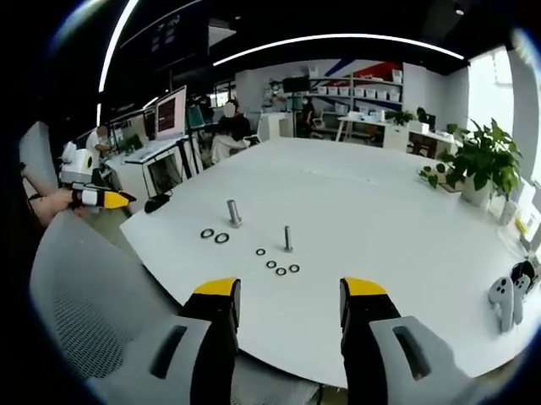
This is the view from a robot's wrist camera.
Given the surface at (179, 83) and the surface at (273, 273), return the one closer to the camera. the surface at (273, 273)
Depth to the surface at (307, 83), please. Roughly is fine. 3.6 m
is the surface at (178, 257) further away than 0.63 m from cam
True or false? false
